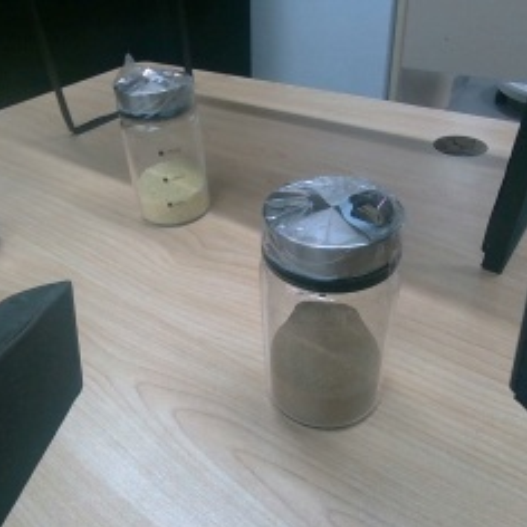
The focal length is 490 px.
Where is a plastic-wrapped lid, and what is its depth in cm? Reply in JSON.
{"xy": [333, 217], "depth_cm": 20.4}
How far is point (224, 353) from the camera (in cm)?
30.5
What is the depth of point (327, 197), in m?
0.21
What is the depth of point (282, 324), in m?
0.22
